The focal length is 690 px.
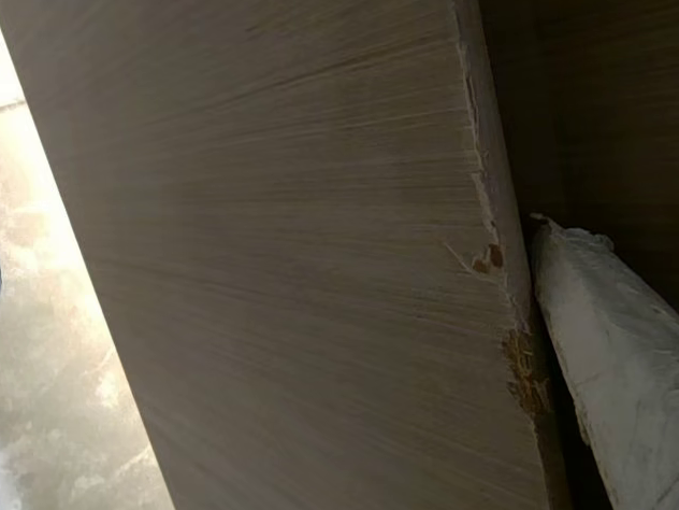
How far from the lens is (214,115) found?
0.16 m

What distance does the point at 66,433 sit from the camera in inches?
18.56

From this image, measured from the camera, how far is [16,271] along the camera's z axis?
1.470ft

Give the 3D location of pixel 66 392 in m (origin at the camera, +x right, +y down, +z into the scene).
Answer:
(-0.197, 0.099, 0.468)

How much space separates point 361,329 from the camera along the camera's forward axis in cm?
15.2

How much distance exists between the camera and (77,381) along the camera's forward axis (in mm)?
473

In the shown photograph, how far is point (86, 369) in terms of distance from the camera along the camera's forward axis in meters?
0.48

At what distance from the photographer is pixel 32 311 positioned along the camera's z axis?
450 millimetres

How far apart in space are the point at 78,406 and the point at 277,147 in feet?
1.29

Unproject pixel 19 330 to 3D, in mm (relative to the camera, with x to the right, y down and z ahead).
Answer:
(-221, 52, 446)

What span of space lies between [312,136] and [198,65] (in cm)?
3.9

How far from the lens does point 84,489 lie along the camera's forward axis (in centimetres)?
48.3

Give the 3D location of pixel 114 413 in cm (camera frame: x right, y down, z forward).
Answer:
(-16.8, 11.9, 49.1)

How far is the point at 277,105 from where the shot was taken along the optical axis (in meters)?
0.15

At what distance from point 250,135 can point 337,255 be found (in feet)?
0.11

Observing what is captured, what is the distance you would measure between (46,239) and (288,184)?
35.3cm
